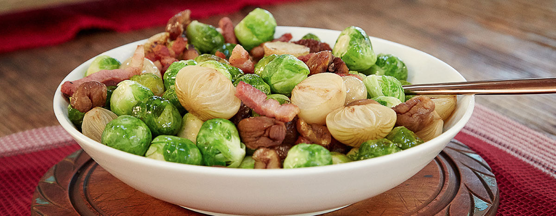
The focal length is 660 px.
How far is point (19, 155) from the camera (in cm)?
50.0
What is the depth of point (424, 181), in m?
0.416
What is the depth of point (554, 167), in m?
0.463
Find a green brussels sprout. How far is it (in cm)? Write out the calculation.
Pixel: (174, 150)
Edges: (149, 147), (202, 156)
Apparent span = √((202 − 149)² + (156 − 147)²) = 54 px
Real span ≈ 3.0 cm
Distance = focal length × real span ÷ apparent span = 660 × 3.0 ÷ 54 = 36.7 cm
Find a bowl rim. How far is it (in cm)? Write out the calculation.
Pixel: (256, 173)
Edges: (69, 133), (463, 126)
Apparent span = √((463 − 69)² + (133 − 126)²) = 394 px
Real span ≈ 19.8 cm
Distance = focal length × real span ÷ apparent span = 660 × 19.8 ÷ 394 = 33.2 cm
